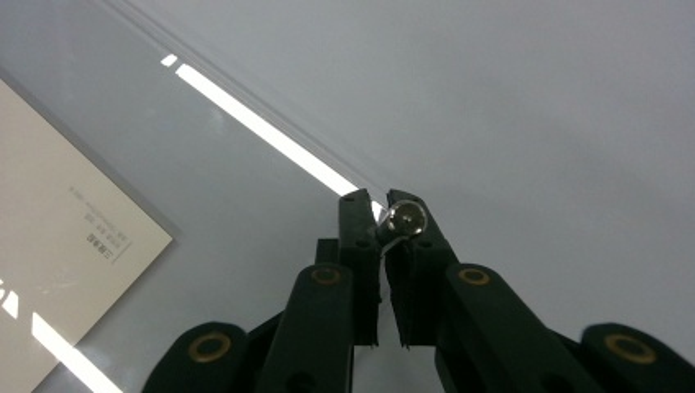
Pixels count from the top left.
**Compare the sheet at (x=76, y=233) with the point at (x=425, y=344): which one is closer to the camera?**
point at (x=425, y=344)

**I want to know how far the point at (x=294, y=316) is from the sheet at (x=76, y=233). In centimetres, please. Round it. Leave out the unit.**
11

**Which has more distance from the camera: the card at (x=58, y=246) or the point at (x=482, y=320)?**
card at (x=58, y=246)

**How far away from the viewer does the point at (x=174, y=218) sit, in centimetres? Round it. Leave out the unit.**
12

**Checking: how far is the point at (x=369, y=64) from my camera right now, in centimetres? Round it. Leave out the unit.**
14

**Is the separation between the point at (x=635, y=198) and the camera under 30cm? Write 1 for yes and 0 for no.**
1

